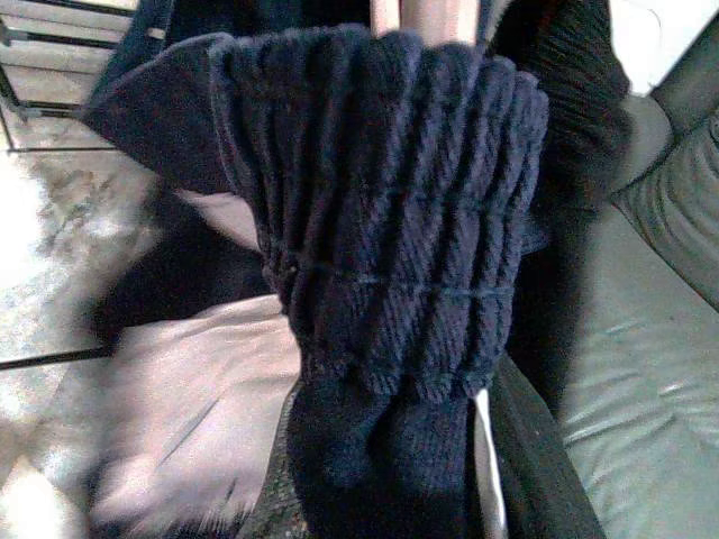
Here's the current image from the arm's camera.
Say which is more distant from the camera: the point at x=422, y=23 or the point at x=711, y=55.
the point at x=711, y=55
distance from camera to the navy knit garment at pixel x=382, y=202?
6.0 cm
is the point at x=651, y=253 more distant from the lens than the point at x=236, y=71
Yes or no?
yes
Give the depth of the point at x=366, y=325 relative to the camera.
6.0 cm
Could you estimate how far the point at x=319, y=91 is from the camera?
6.0 cm
what depth is the point at x=255, y=168 at
6.9 cm
